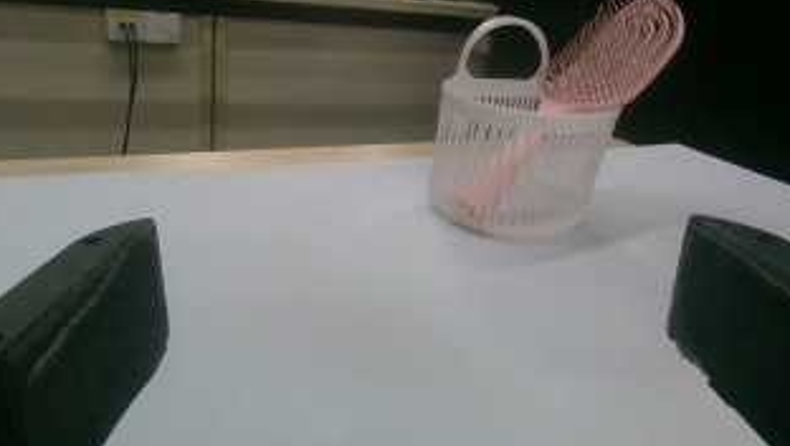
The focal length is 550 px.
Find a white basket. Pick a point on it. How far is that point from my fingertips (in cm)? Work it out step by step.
Where the fingertips would meet: at (410, 241), depth ≈ 11.4 cm
White basket: at (517, 158), depth ≈ 35.7 cm
Ahead = object depth - fingertip depth = 35.7 - 11.4 = 24.3 cm
Right of the fingertips ≈ 9.1 cm
Down from the fingertips ≈ -3.8 cm
Distance = √(ahead² + right² + down²) = √(24.3² + 9.1² + (-3.8)²) = 26.2 cm
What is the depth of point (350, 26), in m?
1.613
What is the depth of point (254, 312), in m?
0.279
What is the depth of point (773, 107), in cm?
98.8
